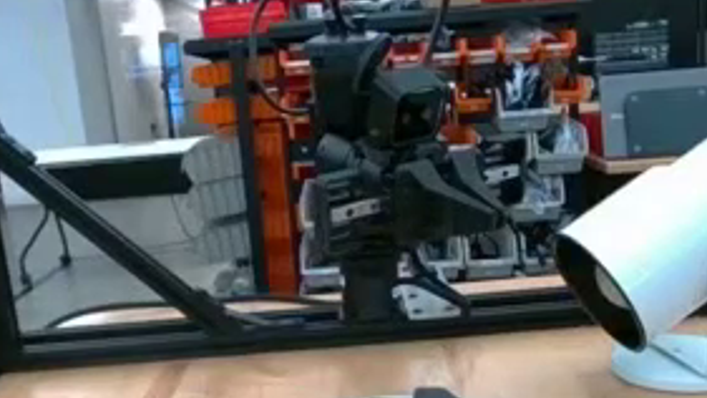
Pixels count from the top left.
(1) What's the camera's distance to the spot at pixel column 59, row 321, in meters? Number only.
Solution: 0.879
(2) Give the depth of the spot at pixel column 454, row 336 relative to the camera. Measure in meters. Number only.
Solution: 0.758
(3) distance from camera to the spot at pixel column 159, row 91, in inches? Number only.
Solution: 191.9
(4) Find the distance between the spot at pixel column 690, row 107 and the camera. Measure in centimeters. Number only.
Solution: 227.7
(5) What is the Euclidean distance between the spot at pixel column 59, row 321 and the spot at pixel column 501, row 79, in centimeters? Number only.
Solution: 162.0
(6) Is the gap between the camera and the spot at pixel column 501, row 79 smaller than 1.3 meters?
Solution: no
